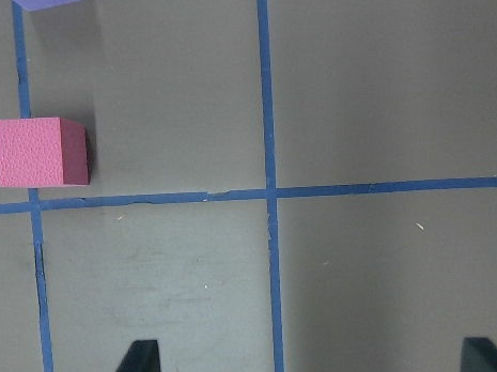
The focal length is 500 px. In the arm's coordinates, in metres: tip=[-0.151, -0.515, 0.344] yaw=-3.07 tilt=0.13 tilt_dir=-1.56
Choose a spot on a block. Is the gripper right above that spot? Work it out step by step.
Block: pixel (41, 153)
Spot straight below the gripper: (291, 241)
Offset right in the picture ~ -0.218 m
Offset up in the picture ~ 0.086 m
Picture right, in the arm's axes = (cos(yaw), sin(yaw)) = (cos(-3.07), sin(-3.07)) = (-0.997, -0.072)
Picture up, in the arm's axes = (-sin(yaw), cos(yaw)) = (0.072, -0.997)
Move = offset right * picture right + offset up * picture up = -0.218 * (-0.997, -0.072) + 0.086 * (0.072, -0.997) = (0.224, -0.070) m
Goal = tip + move = (-0.151, -0.515) + (0.224, -0.070) = (0.073, -0.585) m
Distance to move = sqrt(0.224**2 + (-0.070)**2) = 0.235 m
Lined up (within 0.02 m)? 0.235 >= 0.02, so no
